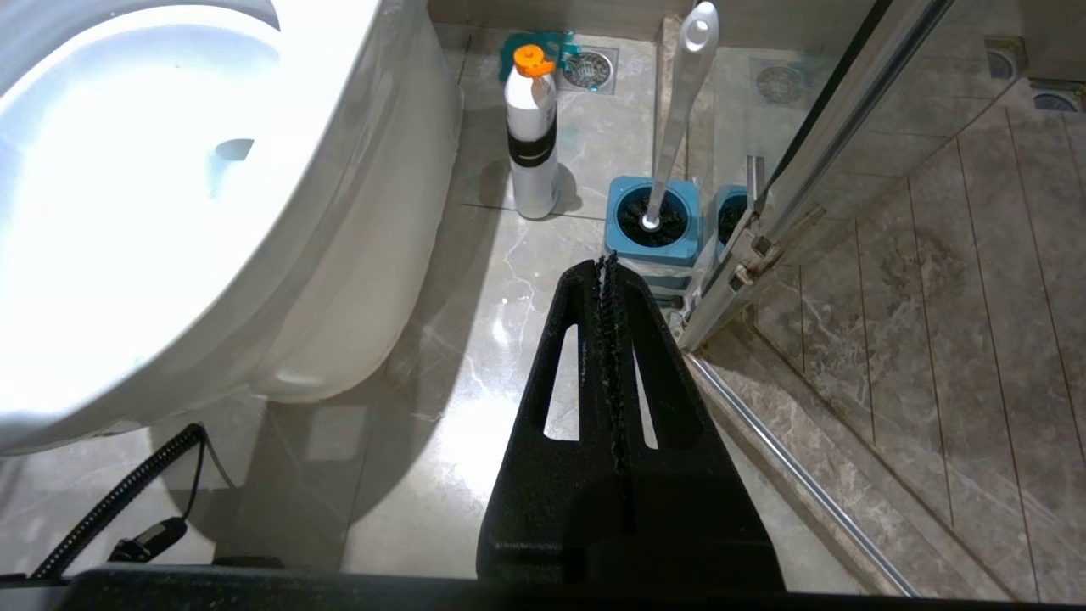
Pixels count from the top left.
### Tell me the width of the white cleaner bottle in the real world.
5.9 cm

